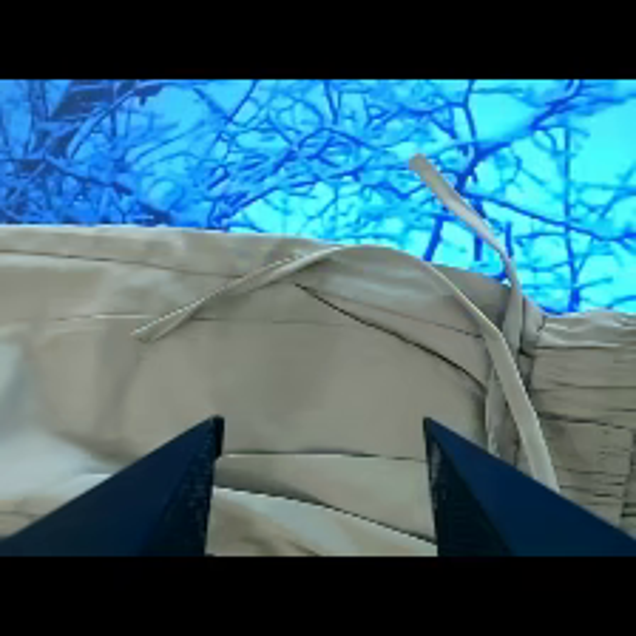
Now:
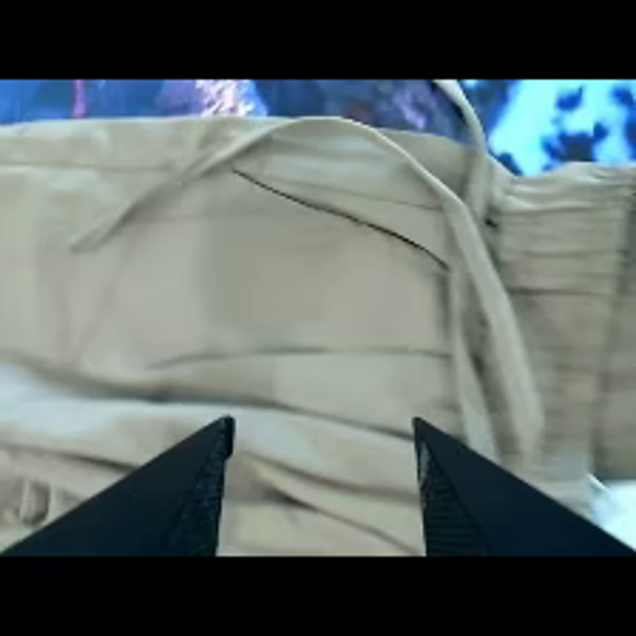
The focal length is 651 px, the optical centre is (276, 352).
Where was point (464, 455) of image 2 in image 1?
on the gripper
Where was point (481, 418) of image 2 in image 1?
hidden
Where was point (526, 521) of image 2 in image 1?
on the gripper
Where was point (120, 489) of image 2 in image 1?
on the gripper
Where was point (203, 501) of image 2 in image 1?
on the gripper
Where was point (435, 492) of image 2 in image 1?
on the gripper
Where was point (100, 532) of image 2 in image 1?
on the gripper
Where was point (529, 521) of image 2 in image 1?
on the gripper
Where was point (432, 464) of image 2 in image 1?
on the gripper
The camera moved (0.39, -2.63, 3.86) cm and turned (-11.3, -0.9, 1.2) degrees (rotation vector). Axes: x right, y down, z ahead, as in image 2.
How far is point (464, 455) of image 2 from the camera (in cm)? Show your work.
Match in image 1: it moves with the camera, so can't triangulate
Estimated depth ≈ 14.6 cm
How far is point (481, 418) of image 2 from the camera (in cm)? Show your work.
Match in image 1: hidden, so can't triangulate
Estimated depth ≈ 32.3 cm
